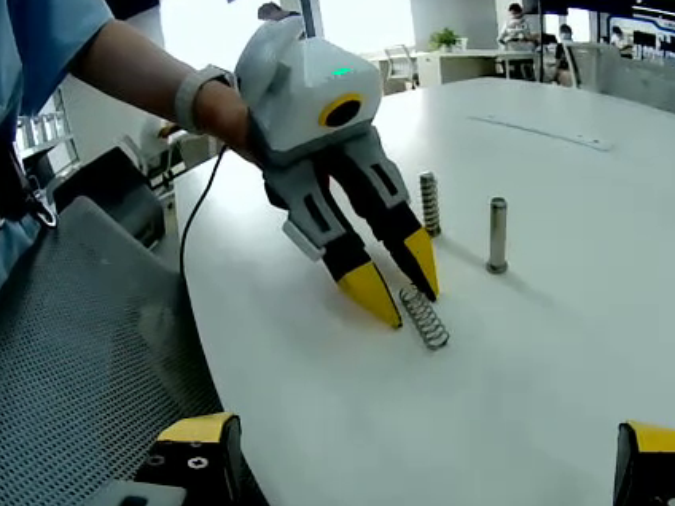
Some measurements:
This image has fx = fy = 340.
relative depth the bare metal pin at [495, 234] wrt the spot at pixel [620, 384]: 9.3 cm
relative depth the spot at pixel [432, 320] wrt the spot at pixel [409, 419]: 4.1 cm
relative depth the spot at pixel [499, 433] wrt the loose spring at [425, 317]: -7.0 cm
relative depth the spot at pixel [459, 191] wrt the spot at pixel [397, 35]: -371.0 cm
